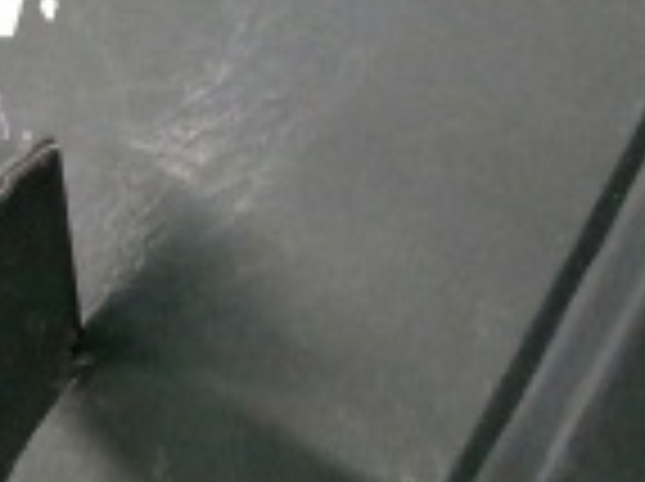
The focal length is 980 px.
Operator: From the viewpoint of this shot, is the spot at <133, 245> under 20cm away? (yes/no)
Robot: yes
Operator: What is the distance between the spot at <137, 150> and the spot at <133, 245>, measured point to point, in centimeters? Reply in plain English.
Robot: Measured in 3D, the distance from the spot at <137, 150> to the spot at <133, 245> is 0.9cm.
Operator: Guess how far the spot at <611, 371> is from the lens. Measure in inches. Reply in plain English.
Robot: The depth of the spot at <611, 371> is 2.8in.
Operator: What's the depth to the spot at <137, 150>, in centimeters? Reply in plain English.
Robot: From where the picture was taken, the spot at <137, 150> is about 9.1cm away.
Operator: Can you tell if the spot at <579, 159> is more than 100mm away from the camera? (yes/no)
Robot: no
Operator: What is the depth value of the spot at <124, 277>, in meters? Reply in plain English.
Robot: From where the picture was taken, the spot at <124, 277> is about 0.090m away.
